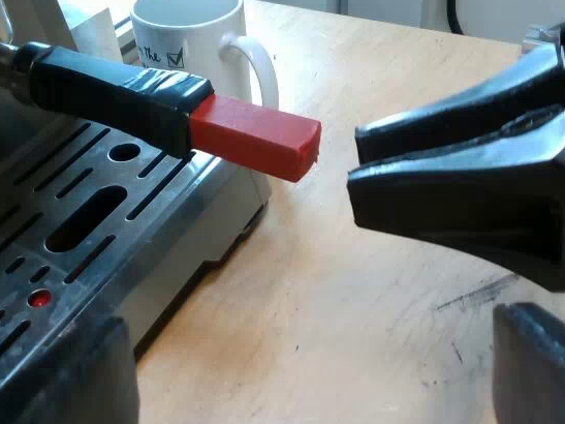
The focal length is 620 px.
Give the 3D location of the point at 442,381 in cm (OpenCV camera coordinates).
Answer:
(8.1, 8.6, 31.8)

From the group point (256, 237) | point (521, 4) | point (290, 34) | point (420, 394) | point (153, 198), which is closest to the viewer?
point (420, 394)

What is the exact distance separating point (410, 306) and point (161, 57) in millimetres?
242

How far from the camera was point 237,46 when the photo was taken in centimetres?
43.2

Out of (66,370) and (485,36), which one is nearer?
(66,370)

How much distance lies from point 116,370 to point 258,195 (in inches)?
11.34

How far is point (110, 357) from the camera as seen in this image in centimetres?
10.7

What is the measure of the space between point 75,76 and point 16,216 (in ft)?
0.41

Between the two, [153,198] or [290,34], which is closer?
[153,198]

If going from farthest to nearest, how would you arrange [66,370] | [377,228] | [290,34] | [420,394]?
[290,34]
[420,394]
[377,228]
[66,370]

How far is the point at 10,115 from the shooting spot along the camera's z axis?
1.227 ft

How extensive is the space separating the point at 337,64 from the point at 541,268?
1.348 ft

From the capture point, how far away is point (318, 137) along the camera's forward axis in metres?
0.23

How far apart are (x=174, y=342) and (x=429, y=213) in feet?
0.64

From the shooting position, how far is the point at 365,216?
211mm

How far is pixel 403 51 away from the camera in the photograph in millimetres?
586

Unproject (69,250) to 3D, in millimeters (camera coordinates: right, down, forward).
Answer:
(-108, 20, 321)

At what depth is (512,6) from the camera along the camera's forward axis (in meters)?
1.26

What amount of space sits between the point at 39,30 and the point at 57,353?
0.33 m

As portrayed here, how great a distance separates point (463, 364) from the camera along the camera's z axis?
1.066 ft

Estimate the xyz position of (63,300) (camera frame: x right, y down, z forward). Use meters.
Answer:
(-0.102, 0.041, 0.295)

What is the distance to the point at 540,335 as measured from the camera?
99 millimetres

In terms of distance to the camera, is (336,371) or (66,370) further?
(336,371)
